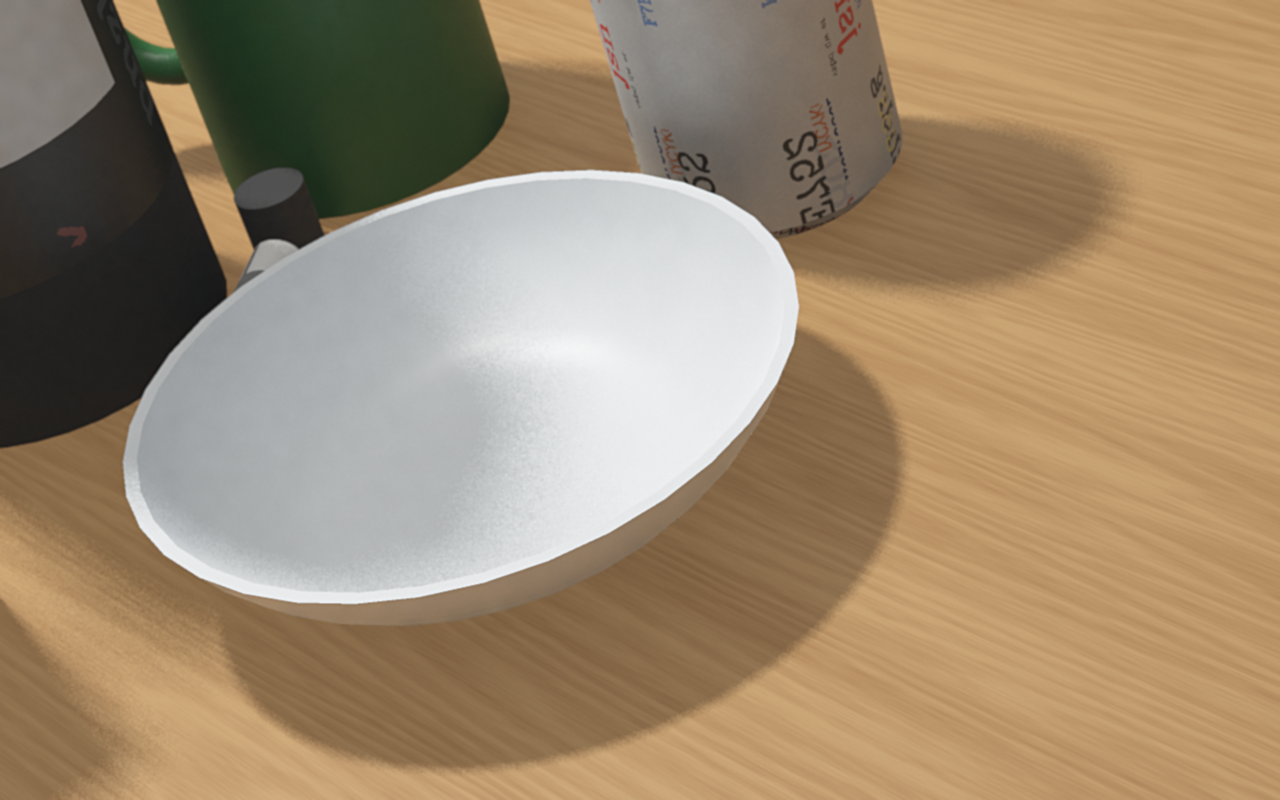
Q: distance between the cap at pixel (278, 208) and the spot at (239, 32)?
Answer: 1.7 in
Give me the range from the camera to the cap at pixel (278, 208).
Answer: 26.9 in
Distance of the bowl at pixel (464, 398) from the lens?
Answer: 24.4 in
